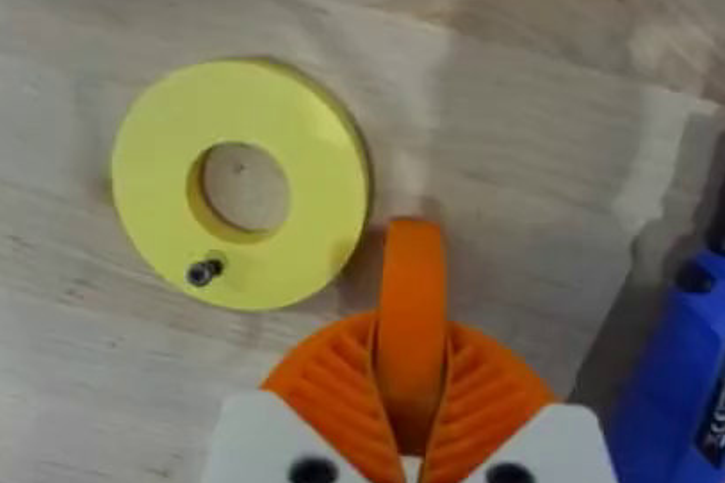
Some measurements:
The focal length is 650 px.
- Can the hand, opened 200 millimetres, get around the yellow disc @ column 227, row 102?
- yes
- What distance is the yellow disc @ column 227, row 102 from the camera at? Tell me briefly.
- The camera is 214 millimetres from the yellow disc @ column 227, row 102.
